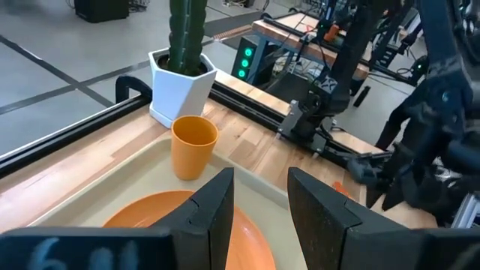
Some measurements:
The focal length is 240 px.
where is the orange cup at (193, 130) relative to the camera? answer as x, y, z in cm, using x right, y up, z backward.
(-8.7, 1.1, -44.2)
